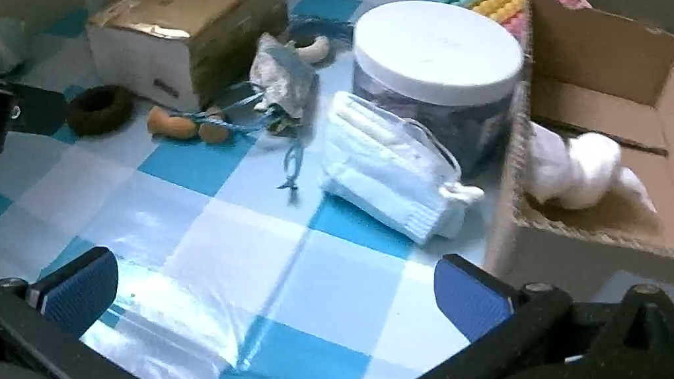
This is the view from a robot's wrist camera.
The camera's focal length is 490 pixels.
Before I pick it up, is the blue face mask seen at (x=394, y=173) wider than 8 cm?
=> no
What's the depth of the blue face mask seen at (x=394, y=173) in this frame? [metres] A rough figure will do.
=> about 0.23 m
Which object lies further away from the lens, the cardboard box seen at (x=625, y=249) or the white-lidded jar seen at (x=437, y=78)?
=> the white-lidded jar
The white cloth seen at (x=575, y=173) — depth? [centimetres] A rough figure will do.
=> about 21 cm
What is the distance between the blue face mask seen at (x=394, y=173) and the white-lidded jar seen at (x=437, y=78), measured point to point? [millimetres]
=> about 51 mm
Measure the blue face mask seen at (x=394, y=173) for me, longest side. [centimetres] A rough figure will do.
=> about 8 cm
